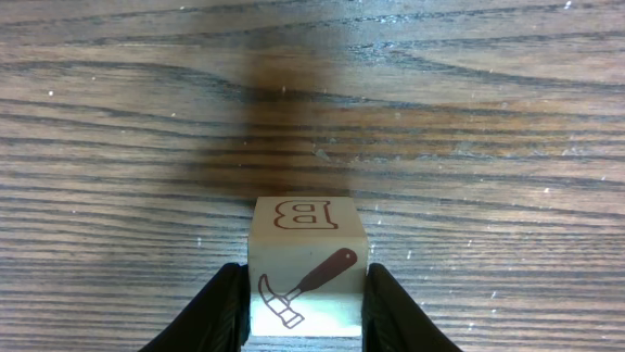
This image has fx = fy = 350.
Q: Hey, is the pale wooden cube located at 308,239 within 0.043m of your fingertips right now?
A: Yep
